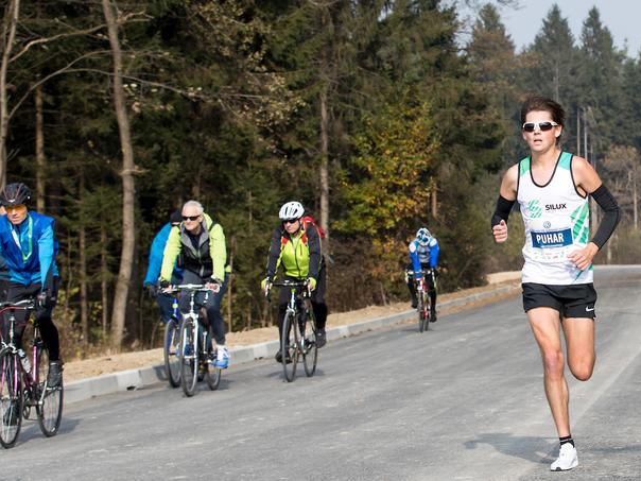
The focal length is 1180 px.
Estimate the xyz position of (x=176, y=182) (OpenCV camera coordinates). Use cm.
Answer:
(-368, -149, 3019)

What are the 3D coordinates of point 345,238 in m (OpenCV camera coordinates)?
(0.78, -0.07, 36.87)

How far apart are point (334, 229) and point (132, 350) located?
56.0 feet

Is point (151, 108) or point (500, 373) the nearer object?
point (500, 373)

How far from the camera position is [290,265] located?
45.3 feet

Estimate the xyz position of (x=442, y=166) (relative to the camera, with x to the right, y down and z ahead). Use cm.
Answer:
(447, -273, 4336)

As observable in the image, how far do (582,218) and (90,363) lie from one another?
34.5ft

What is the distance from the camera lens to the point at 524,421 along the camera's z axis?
9.20 metres

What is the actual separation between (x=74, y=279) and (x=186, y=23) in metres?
6.73

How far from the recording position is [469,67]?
4679 cm

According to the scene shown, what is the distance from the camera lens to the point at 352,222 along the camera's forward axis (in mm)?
34715

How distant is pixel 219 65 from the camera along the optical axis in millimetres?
28918

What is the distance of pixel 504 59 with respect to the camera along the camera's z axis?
65.0 meters

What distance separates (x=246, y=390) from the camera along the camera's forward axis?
1299 centimetres

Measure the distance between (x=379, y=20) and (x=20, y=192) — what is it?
94.1ft

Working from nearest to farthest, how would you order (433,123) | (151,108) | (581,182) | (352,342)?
(581,182) → (352,342) → (151,108) → (433,123)

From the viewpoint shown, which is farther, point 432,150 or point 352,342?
point 432,150

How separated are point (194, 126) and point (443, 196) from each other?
15688 mm

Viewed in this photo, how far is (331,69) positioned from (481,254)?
12.1m

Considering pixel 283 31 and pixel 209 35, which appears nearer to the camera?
pixel 209 35

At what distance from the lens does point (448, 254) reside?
41293 millimetres

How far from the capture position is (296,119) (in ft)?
107

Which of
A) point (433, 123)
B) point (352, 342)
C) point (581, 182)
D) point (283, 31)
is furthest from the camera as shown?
point (433, 123)
